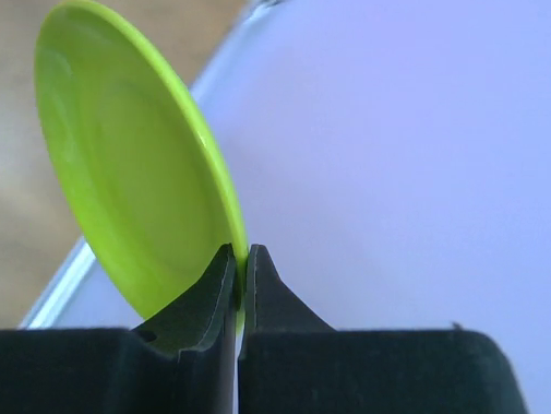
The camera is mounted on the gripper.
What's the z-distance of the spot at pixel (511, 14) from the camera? Roughly 33.2 cm.
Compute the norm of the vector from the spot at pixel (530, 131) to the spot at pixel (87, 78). That's roughly 25.3 cm.
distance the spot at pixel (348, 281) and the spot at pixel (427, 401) It comes to 26.0 cm.
